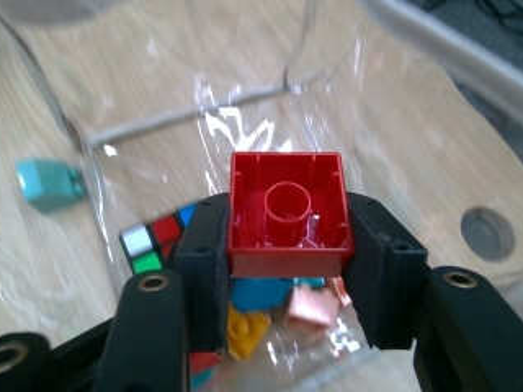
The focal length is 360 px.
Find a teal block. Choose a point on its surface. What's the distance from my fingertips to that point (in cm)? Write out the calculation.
Where the fingertips would meet: at (284, 217), depth ≈ 11.2 cm
Teal block: at (48, 178), depth ≈ 25.7 cm
Forward = object depth - fingertip depth = 25.7 - 11.2 = 14.5 cm
Right of the fingertips ≈ -16.0 cm
Down from the fingertips ≈ -1.9 cm
Distance = √(forward² + right² + down²) = √(14.5² + (-16.0)² + (-1.9)²) = 21.7 cm
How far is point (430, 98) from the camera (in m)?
0.36
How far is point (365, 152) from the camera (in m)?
0.33
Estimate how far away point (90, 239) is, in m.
0.27
